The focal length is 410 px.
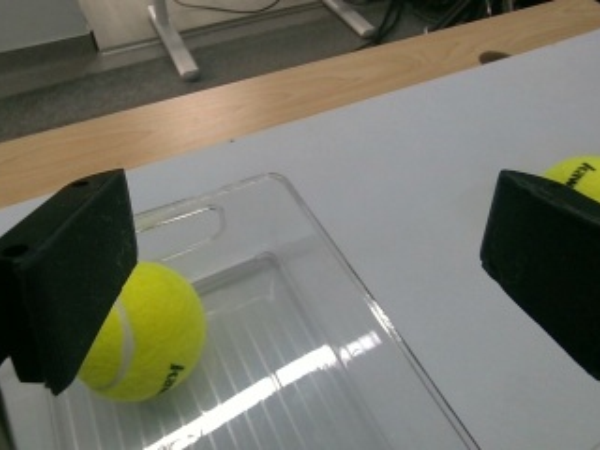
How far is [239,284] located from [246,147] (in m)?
0.130

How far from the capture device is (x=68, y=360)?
6.8cm

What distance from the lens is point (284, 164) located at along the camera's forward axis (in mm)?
326

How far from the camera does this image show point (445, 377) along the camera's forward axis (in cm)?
23.4

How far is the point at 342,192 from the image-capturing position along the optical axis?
1.028 feet

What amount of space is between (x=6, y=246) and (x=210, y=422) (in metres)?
0.172

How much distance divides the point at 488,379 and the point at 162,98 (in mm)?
1388

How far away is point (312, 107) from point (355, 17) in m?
1.595

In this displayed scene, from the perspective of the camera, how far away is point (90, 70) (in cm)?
143.9

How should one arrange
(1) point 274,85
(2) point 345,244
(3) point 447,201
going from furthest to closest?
1. (1) point 274,85
2. (3) point 447,201
3. (2) point 345,244

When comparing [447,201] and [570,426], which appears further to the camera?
[447,201]

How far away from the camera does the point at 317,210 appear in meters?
0.300

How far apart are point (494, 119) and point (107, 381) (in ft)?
1.243

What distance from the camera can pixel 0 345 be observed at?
6.2cm

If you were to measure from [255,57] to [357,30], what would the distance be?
18.57 inches

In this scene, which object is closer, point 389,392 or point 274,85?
point 389,392

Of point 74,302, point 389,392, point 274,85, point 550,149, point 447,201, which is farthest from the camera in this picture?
point 274,85

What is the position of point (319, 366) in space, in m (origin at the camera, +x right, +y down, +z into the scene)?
(0.011, 0.079, 0.228)

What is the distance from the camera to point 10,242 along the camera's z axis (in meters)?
0.063

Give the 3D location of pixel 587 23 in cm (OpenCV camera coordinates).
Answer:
(38.8, -27.2, 56.2)

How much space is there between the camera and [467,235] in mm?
300

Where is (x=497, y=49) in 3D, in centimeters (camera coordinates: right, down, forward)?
(24.1, -21.4, 50.3)
